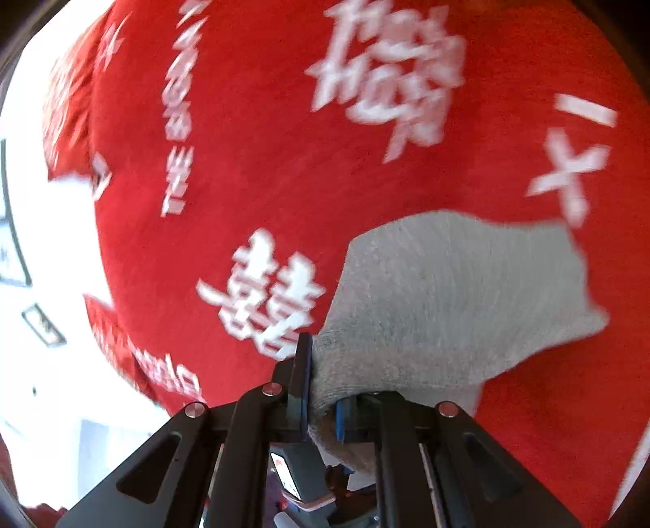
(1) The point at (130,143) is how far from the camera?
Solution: Depth: 25.8 cm.
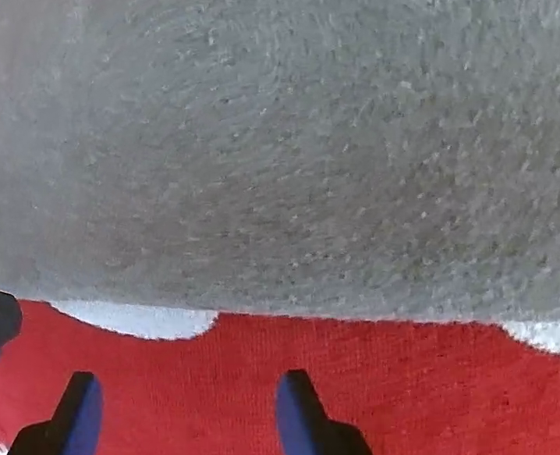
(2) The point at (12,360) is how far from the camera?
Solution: Depth: 23.8 cm.
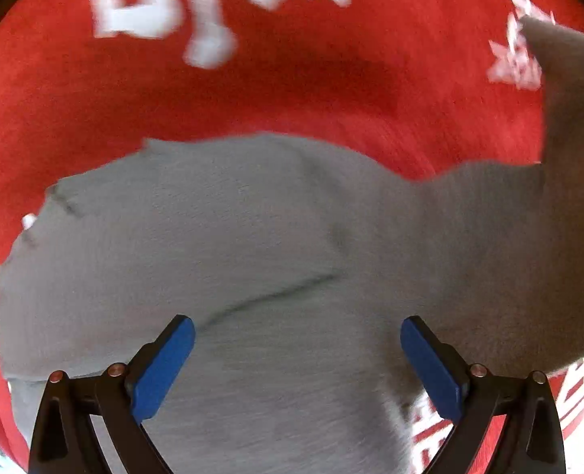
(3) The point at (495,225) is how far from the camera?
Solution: Depth: 17.3 cm.
